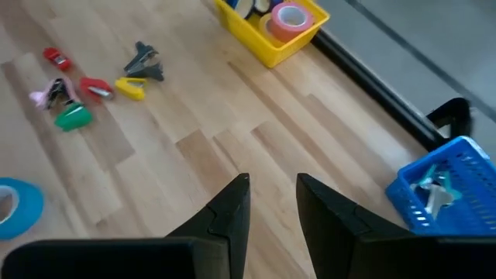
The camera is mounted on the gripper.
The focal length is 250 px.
How do I get my jaws over to the blue basket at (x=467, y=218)? Need all three directions.
A. 26.3 cm left, then 14.9 cm down, then 16.5 cm forward
B. 26.3 cm right, then 14.9 cm down, then 16.5 cm forward
C. 26.3 cm right, then 14.9 cm up, then 16.5 cm forward
D. 26.3 cm left, then 14.9 cm up, then 16.5 cm forward
B
Is the blue tape roll at (x=21, y=218) to your left, gripper-wise?
A. No
B. Yes
B
What is the forward (approach-axis) distance from the jaw tips to the blue tape roll at (x=21, y=218)?
A. 25.0 cm
B. 11.6 cm
C. 53.6 cm
B
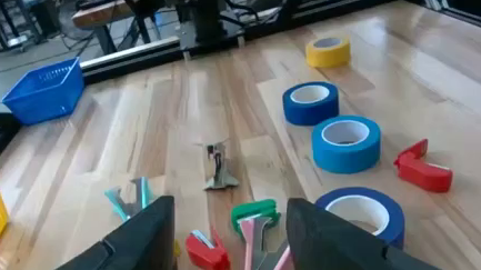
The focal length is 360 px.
Is the blue tape roll at (x=357, y=203) to your left, gripper-wise?
A. Yes
B. No
B
What is the forward (approach-axis) distance from the jaw tips to the blue tape roll at (x=357, y=203)?
A. 14.3 cm
B. 6.3 cm
C. 9.5 cm
D. 21.6 cm
A
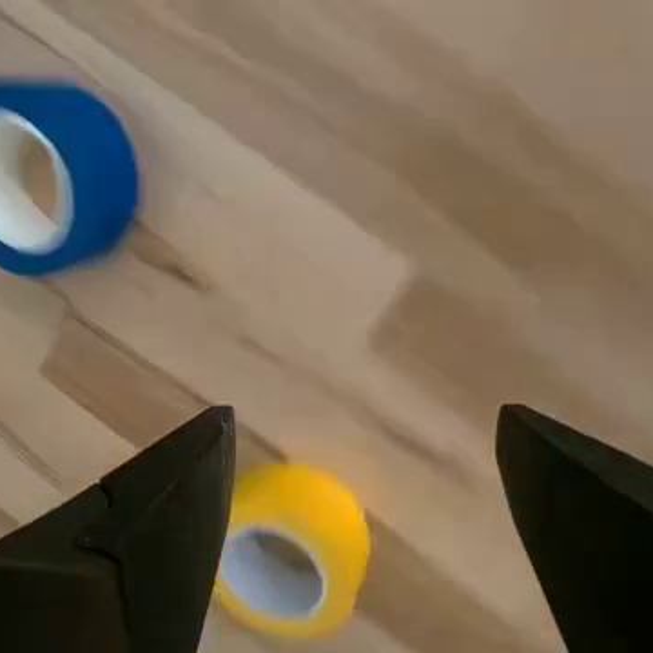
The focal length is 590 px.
Is the yellow tape roll to your left, gripper-wise?
A. Yes
B. No
A
What is the forward (approach-axis) distance from the jaw tips to the yellow tape roll?
A. 1.9 cm
B. 6.9 cm
C. 1.0 cm
D. 3.6 cm
B
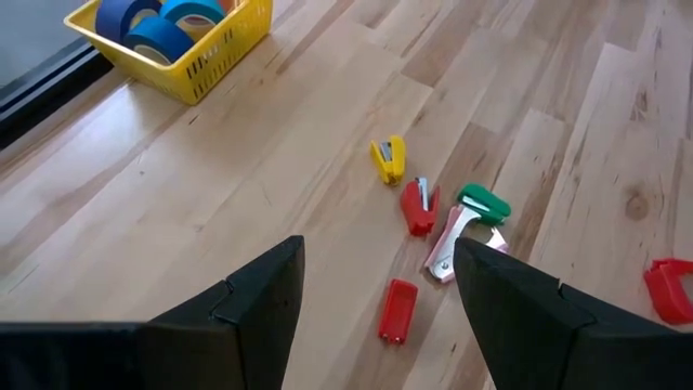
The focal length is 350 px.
Is the yellow basket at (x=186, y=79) to your left, gripper-wise?
A. Yes
B. No
A
What is the forward (approach-axis) distance from the jaw tips to the yellow basket?
A. 20.3 cm
B. 37.2 cm
A
